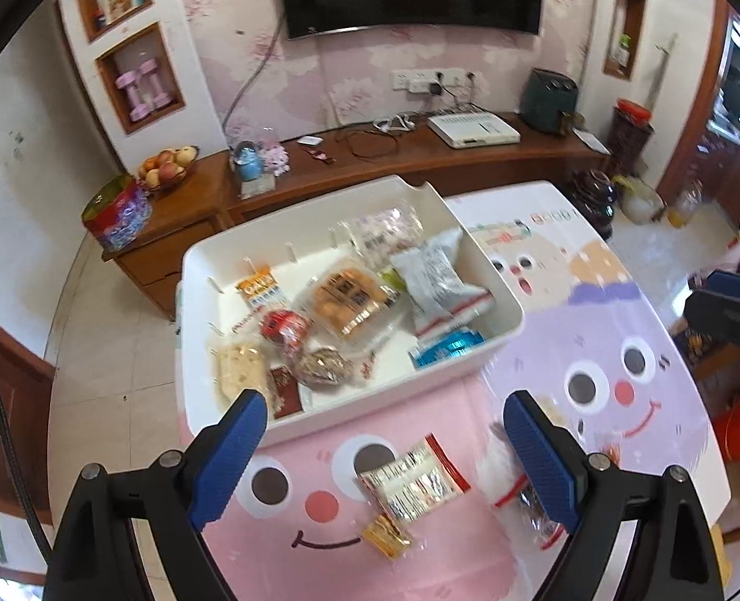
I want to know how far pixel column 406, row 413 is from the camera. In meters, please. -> 0.302
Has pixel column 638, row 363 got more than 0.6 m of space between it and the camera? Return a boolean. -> False
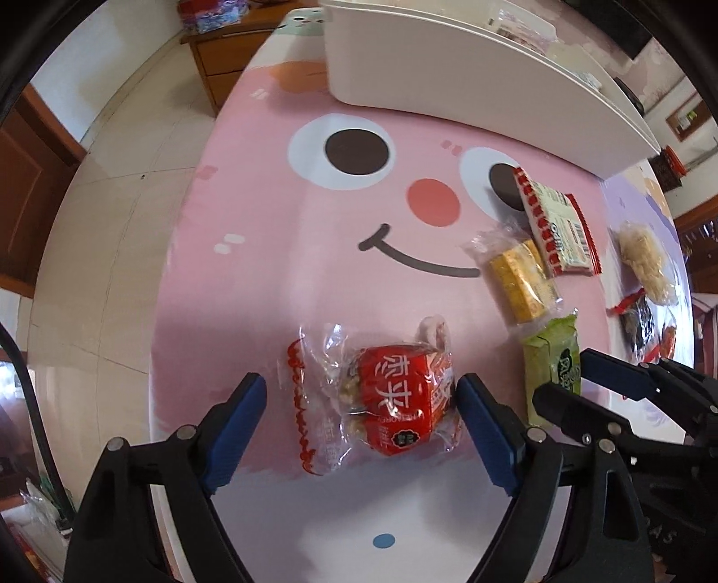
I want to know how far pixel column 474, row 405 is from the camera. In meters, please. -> 0.091
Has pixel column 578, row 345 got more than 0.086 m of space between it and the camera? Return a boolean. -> True
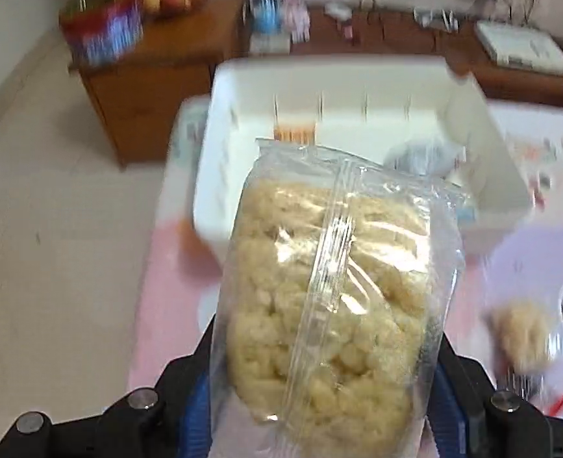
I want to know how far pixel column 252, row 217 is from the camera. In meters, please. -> 0.099
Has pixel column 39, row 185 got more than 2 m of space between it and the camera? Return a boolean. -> False
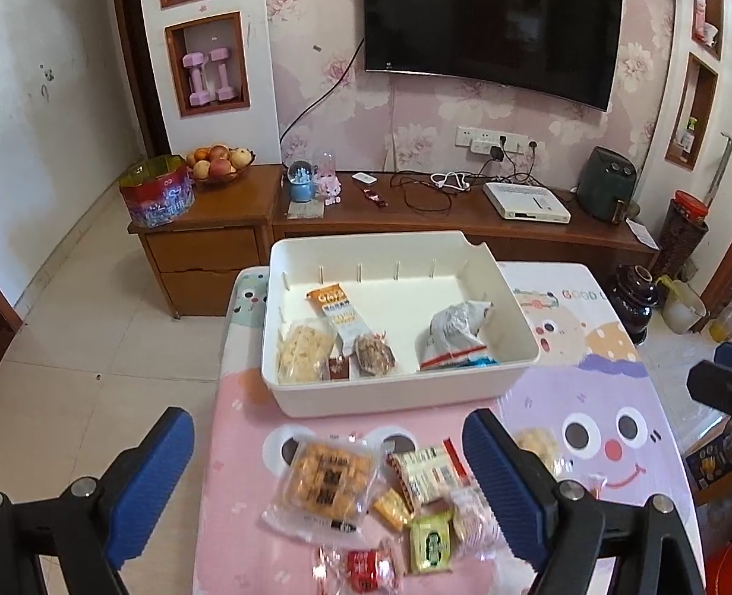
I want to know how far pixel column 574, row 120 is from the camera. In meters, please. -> 1.304
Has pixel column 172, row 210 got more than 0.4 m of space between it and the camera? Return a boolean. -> True
